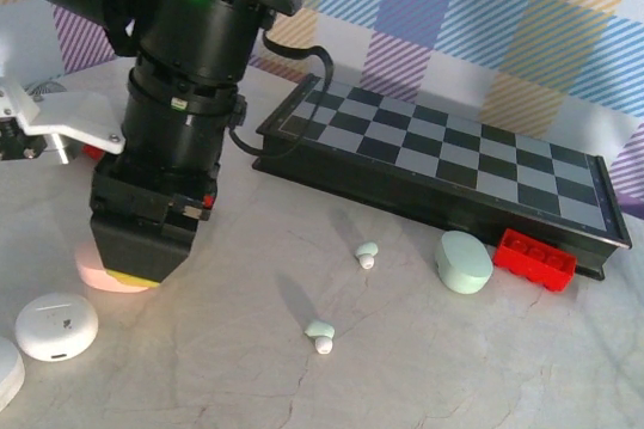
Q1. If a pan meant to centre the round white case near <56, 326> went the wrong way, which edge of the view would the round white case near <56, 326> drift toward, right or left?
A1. left

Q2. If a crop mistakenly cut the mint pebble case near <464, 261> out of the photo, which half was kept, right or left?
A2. left

